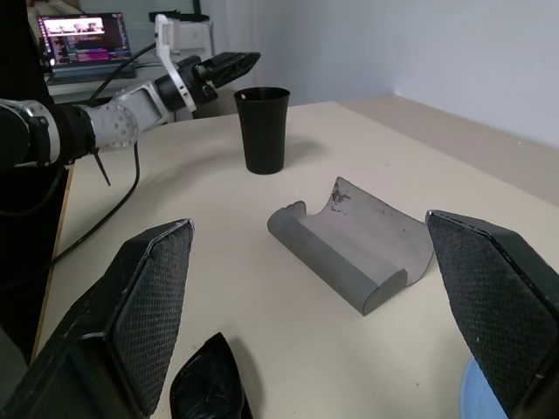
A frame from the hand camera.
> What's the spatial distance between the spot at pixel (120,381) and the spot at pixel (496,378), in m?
0.074 m
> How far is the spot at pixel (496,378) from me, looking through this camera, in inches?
2.8 in
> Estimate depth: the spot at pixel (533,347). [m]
0.061 m
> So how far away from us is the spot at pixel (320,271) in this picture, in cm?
33.3 cm
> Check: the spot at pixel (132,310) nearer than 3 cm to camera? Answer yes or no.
no
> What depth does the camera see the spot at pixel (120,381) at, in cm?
6.0 cm
